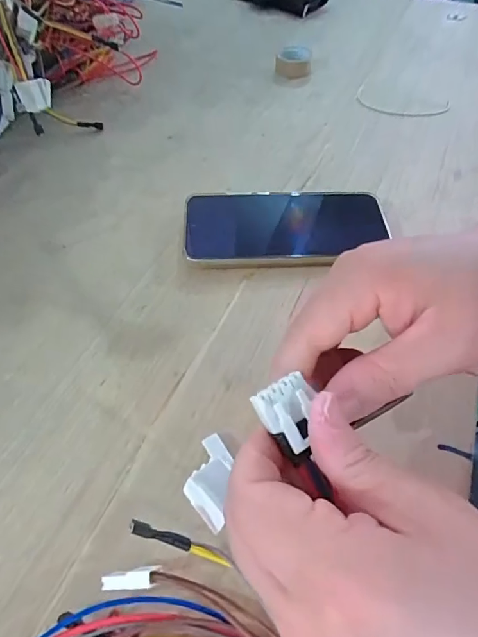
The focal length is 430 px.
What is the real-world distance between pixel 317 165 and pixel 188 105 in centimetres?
18.0

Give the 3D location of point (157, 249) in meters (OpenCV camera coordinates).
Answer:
(-0.063, -0.054, 0.338)

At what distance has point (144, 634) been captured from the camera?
19.0 cm

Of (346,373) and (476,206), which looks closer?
(346,373)

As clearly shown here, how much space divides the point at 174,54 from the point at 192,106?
0.133m

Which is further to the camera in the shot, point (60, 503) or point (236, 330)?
point (236, 330)

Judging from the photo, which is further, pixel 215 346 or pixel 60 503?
pixel 215 346

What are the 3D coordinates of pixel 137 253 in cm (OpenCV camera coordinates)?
(-7.9, -5.1, 33.8)

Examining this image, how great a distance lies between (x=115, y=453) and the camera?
247mm

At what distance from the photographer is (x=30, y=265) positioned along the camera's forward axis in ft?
1.109

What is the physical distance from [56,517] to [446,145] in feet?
1.514

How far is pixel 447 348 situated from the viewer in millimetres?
160

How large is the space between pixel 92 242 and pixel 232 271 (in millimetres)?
118

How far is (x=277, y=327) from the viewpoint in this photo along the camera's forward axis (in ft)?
0.973

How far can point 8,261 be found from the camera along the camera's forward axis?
13.41 inches

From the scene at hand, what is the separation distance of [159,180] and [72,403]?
215 millimetres

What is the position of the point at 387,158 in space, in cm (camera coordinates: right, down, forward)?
(14.6, -15.7, 41.2)

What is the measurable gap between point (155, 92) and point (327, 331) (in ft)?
1.447

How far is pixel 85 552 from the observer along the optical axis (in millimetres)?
218

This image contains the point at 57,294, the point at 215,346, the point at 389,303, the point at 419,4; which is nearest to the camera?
the point at 389,303

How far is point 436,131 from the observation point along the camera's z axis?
0.447m

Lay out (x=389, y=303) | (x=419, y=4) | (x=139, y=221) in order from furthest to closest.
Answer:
(x=419, y=4), (x=139, y=221), (x=389, y=303)

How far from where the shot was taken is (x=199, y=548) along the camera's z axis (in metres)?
0.182
